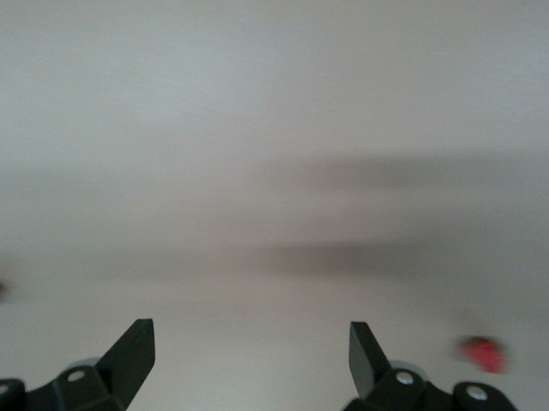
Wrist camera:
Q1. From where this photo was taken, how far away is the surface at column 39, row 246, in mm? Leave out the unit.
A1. 349

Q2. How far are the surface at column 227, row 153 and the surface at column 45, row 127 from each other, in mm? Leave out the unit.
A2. 178

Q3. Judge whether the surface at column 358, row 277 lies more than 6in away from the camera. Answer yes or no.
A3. Yes.

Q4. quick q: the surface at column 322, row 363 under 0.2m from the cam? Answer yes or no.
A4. No.

